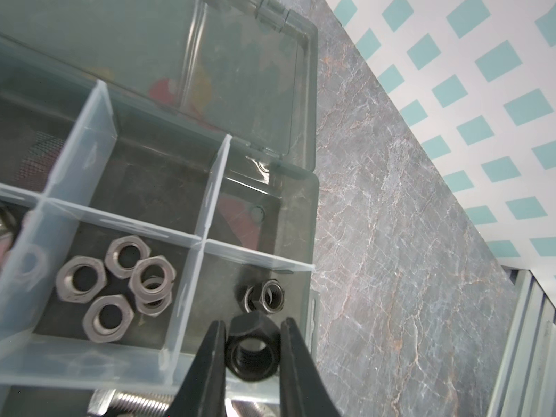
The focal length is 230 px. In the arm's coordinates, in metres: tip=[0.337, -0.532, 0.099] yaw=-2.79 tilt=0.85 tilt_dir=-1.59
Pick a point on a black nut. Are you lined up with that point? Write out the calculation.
Black nut: at (251, 352)
Where the gripper would land if lowered straight down: (249, 336)
Gap right in the picture ~ -0.002 m
Gap up in the picture ~ -0.003 m
Picture right, in the arm's axes = (cos(yaw), sin(yaw)) = (cos(-2.79), sin(-2.79)) = (-0.939, -0.344)
Picture up, in the arm's axes = (-sin(yaw), cos(yaw)) = (0.344, -0.939)
Move = gap right * picture right + gap up * picture up = -0.002 * (-0.939, -0.344) + (-0.003) * (0.344, -0.939) = (0.001, 0.004) m
Target = tip + move = (0.337, -0.532) + (0.001, 0.004) = (0.338, -0.528) m
Length of the move = sqrt(0.001**2 + 0.004**2) = 0.004 m
Lined up (within 0.02 m)? 0.004 < 0.02, so yes
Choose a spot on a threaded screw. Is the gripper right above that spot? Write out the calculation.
Threaded screw: at (137, 400)
Where the gripper would land if lowered straight down: (249, 336)
Gap right in the picture ~ -0.038 m
Gap up in the picture ~ -0.038 m
Picture right, in the arm's axes = (cos(yaw), sin(yaw)) = (cos(-2.79), sin(-2.79)) = (-0.939, -0.344)
Picture up, in the arm's axes = (-sin(yaw), cos(yaw)) = (0.344, -0.939)
Move = gap right * picture right + gap up * picture up = -0.038 * (-0.939, -0.344) + (-0.038) * (0.344, -0.939) = (0.023, 0.049) m
Target = tip + move = (0.337, -0.532) + (0.023, 0.049) = (0.360, -0.483) m
Length of the move = sqrt(0.023**2 + 0.049**2) = 0.054 m
Lined up (within 0.02 m)? 0.054 >= 0.02, so no
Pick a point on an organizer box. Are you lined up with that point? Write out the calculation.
Organizer box: at (311, 216)
Where the gripper would land if lowered straight down: (249, 336)
Gap right in the picture ~ 0.063 m
Gap up in the picture ~ 0.061 m
Picture right, in the arm's axes = (cos(yaw), sin(yaw)) = (cos(-2.79), sin(-2.79)) = (-0.939, -0.344)
Picture up, in the arm's axes = (-sin(yaw), cos(yaw)) = (0.344, -0.939)
Move = gap right * picture right + gap up * picture up = 0.063 * (-0.939, -0.344) + 0.061 * (0.344, -0.939) = (-0.038, -0.079) m
Target = tip + move = (0.337, -0.532) + (-0.038, -0.079) = (0.299, -0.611) m
Length of the move = sqrt((-0.038)**2 + (-0.079)**2) = 0.088 m
Lined up (within 0.02 m)? 0.088 >= 0.02, so no
